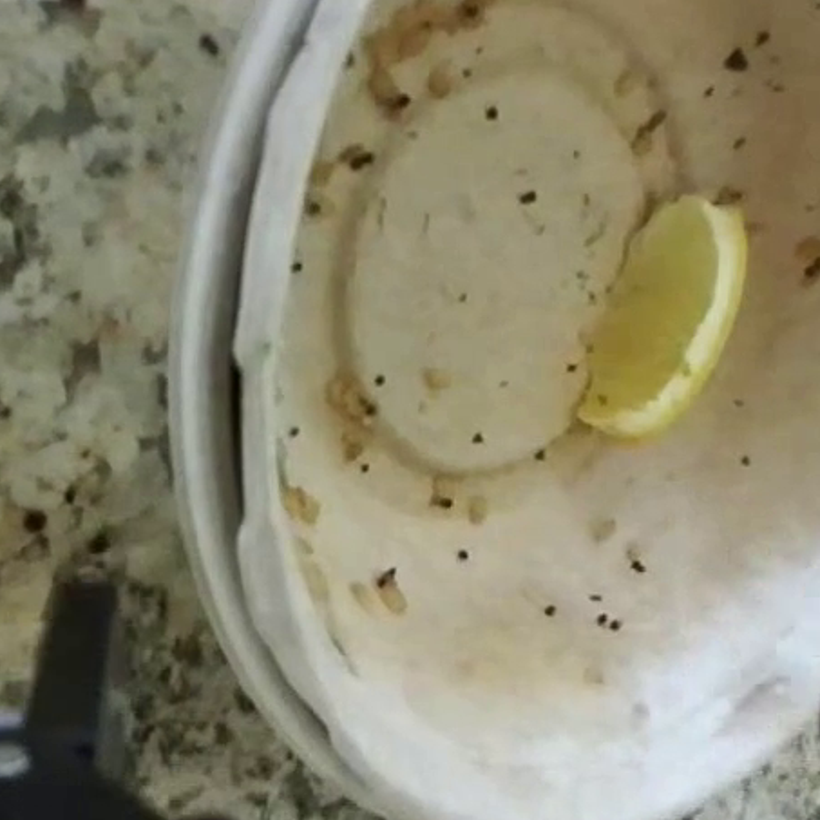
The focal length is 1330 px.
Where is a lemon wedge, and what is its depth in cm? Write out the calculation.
Pixel: (670, 319)
Edge pixels: (619, 437), (714, 204)
Apparent size = √((714 − 619)² + (437 − 204)²) = 252 px
Real size ≈ 5.5 cm
Distance = focal length × real size ÷ apparent size = 1330 × 5.5 ÷ 252 = 29.0 cm
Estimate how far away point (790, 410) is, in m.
0.314
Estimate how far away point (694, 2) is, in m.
0.265
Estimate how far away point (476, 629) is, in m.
0.294
